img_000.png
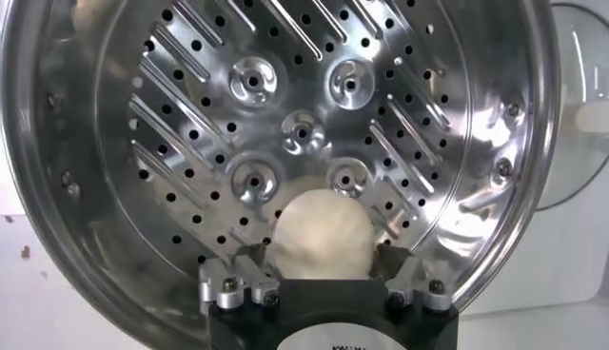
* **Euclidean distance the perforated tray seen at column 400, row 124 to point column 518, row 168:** 9 centimetres
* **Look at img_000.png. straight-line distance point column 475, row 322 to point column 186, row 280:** 46 centimetres
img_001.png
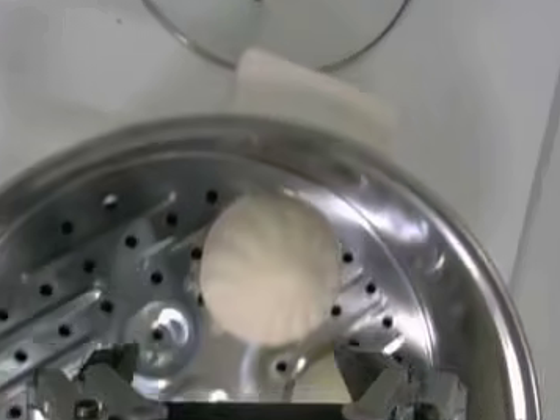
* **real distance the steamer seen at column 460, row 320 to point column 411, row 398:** 11 centimetres
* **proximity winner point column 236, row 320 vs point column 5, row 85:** point column 236, row 320
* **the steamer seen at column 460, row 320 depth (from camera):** 27 centimetres
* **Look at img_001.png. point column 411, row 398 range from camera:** 17 centimetres
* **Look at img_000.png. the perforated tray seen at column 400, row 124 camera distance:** 25 centimetres
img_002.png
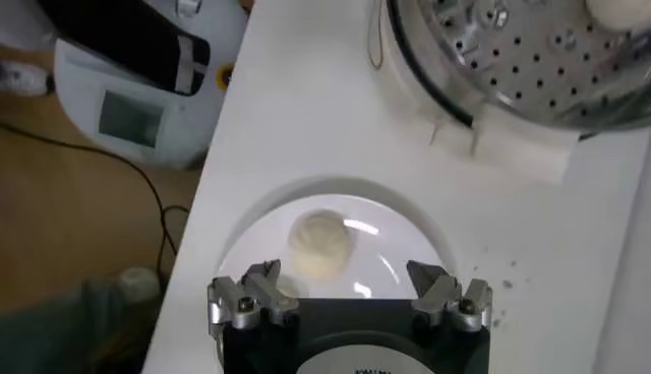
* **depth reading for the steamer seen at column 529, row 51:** 32 centimetres
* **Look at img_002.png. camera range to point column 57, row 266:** 115 centimetres
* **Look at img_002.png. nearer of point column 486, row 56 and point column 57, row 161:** point column 486, row 56
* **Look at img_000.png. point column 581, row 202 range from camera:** 51 centimetres
